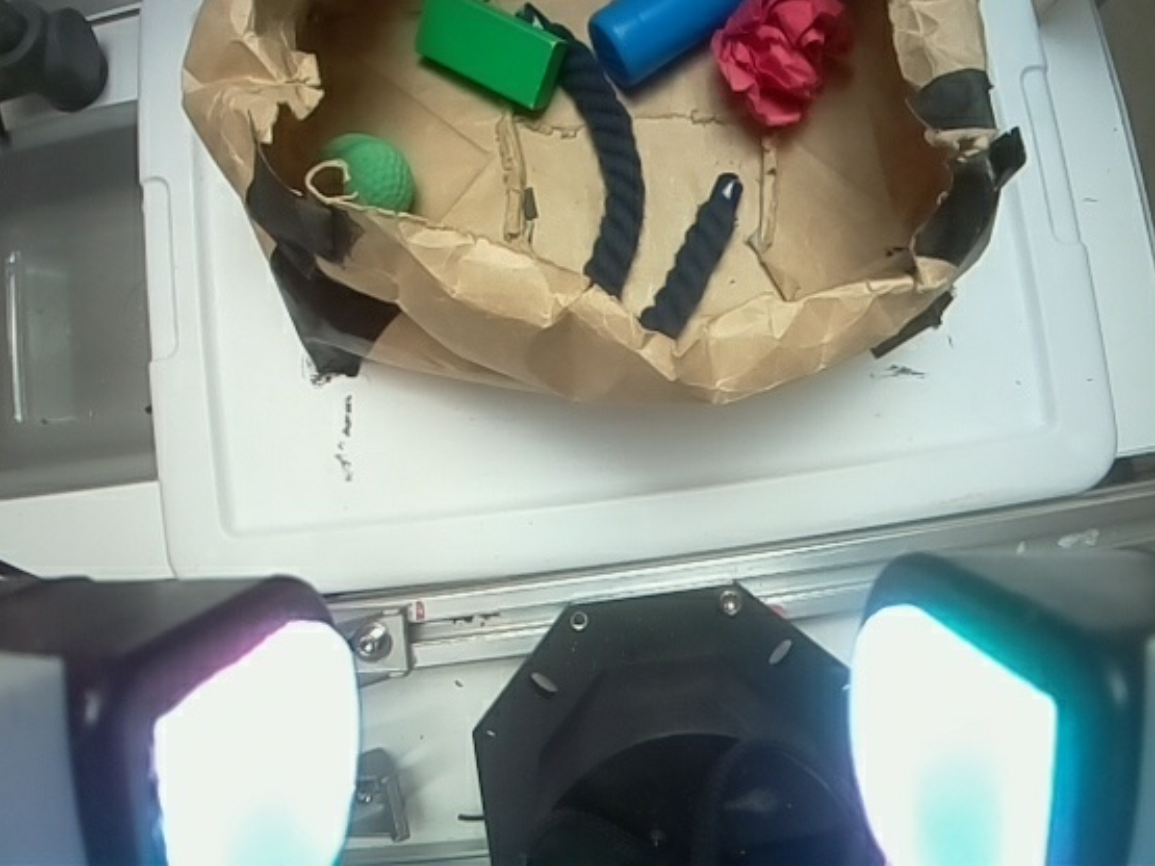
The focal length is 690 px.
(1) From end to end, how long is the green block? (Unit: cm) No need to be exact. Digits only.
Solution: 7
(2) how far is the white lid at pixel (637, 452) from the green block at pixel (492, 44) in real life
(Unit: cm) No need to be exact. Digits only.
Solution: 19
(3) How far from the camera would you say the white lid is? (Unit: cm) No need to be exact. Digits only.
Solution: 30
(4) Tell me the width of the green block in the real world. (Unit: cm) No need to be exact. Digits only.
Solution: 3
